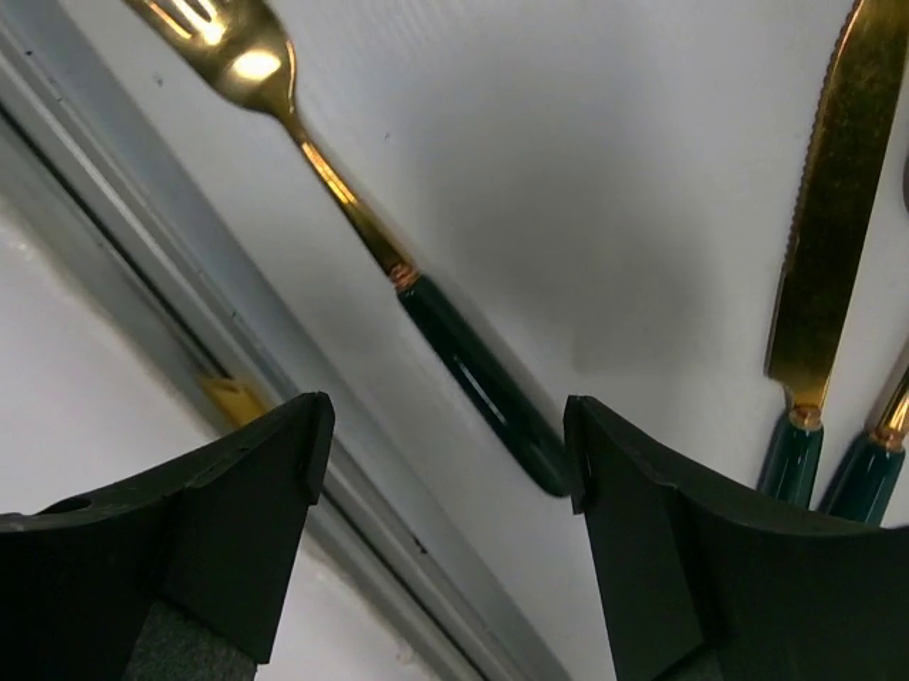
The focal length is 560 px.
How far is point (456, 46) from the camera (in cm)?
12.3
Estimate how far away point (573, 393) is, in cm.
16.3
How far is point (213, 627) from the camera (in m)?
0.089
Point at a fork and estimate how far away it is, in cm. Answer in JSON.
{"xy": [235, 41], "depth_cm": 12.7}
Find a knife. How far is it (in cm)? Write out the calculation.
Location: (847, 148)
Edges: (789, 239), (860, 254)
Apparent size = √((860 - 789)² + (254 - 239)²) = 73 px
True size ≈ 1.7 cm
Depth = focal length · true size / apparent size = 560 · 1.7 / 73 = 13.0 cm
